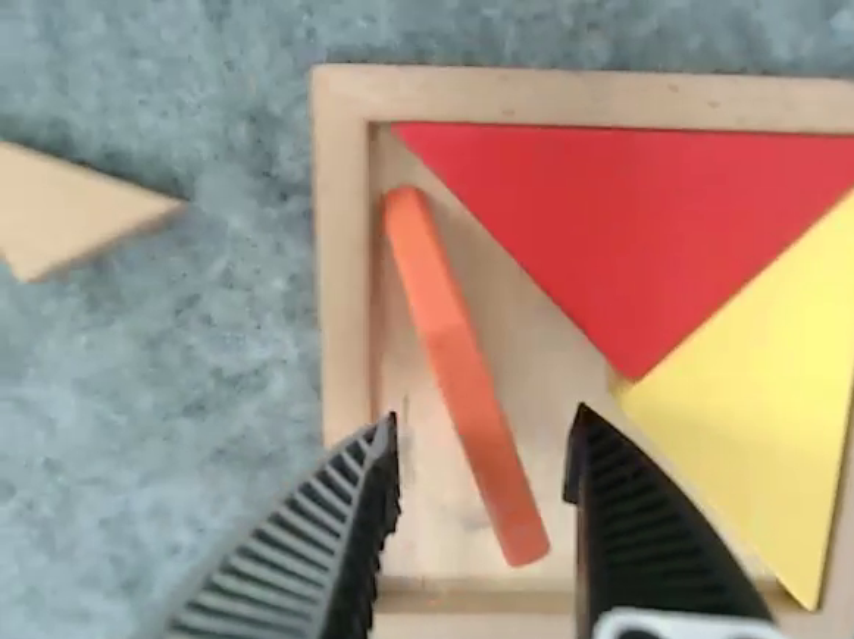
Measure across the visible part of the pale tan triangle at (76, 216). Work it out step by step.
True size ≈ 2.0 cm
Edges: (60, 267), (92, 170)
Size in the image = √((92 − 60)² + (267 − 170)²) = 102 px
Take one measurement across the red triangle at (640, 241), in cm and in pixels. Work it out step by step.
True size ≈ 4.9 cm
Edges: (637, 378), (644, 130)
Size in the image = √((644 − 637)² + (378 − 130)²) = 248 px
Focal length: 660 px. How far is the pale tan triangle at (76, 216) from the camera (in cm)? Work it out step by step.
Depth = focal length × true size ÷ size in the image = 660 × 2.0 ÷ 102 = 12.9 cm
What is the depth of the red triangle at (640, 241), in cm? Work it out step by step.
Depth = focal length × true size ÷ size in the image = 660 × 4.9 ÷ 248 = 13.0 cm
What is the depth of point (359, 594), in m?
0.09
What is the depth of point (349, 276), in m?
0.13
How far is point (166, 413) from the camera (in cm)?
14.4
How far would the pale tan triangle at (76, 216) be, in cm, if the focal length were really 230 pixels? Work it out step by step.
Depth = focal length × true size ÷ size in the image = 230 × 2.0 ÷ 102 = 4.5 cm
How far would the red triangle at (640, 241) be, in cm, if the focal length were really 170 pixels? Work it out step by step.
Depth = focal length × true size ÷ size in the image = 170 × 4.9 ÷ 248 = 3.4 cm
